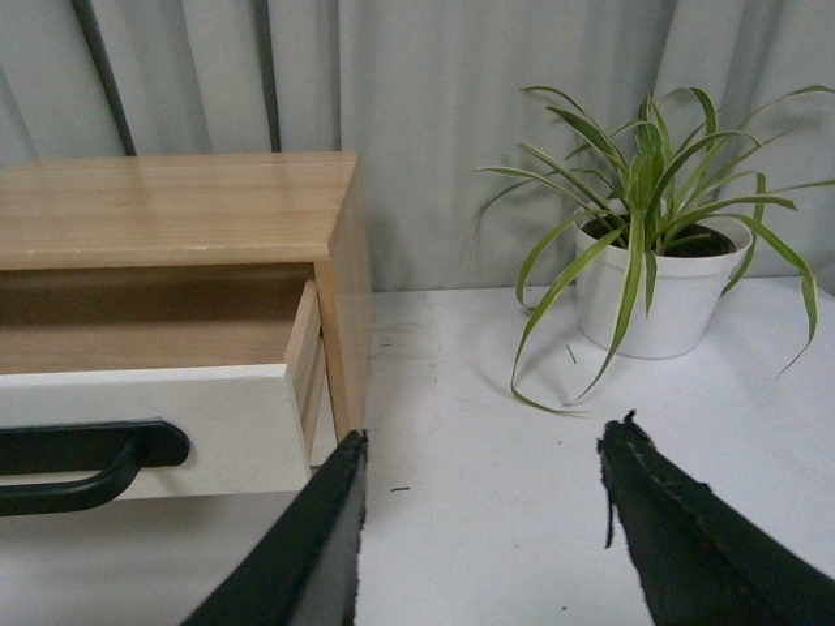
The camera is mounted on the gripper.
the move, not forward, that aims the claw at the handle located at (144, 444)? (in centimetres) No need to be exact.
Answer: left 14 centimeters, down 10 centimeters
What's the remaining forward stroke to the handle? (in centimetres) No need to be exact.
Answer: about 10 centimeters
Let me know the depth of the drawer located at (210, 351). (in centimetres) No need to be exact.
Answer: about 37 centimeters
Does the drawer lie on the left-hand or right-hand side of the gripper?
Answer: left
